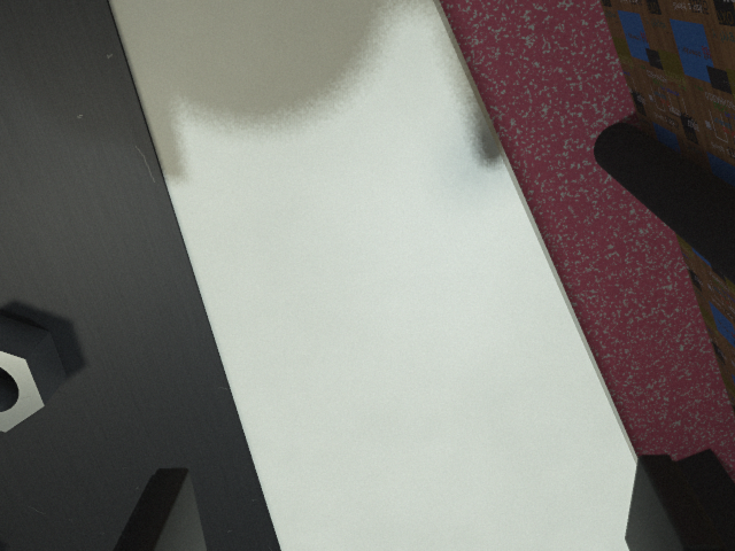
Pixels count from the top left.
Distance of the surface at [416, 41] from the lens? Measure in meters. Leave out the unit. 0.216
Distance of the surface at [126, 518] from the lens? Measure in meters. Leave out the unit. 0.313
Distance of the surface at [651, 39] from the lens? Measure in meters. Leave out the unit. 0.853
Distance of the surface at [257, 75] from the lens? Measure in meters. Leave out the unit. 0.222
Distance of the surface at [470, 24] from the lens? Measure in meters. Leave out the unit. 1.018
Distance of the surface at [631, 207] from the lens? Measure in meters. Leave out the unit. 1.151
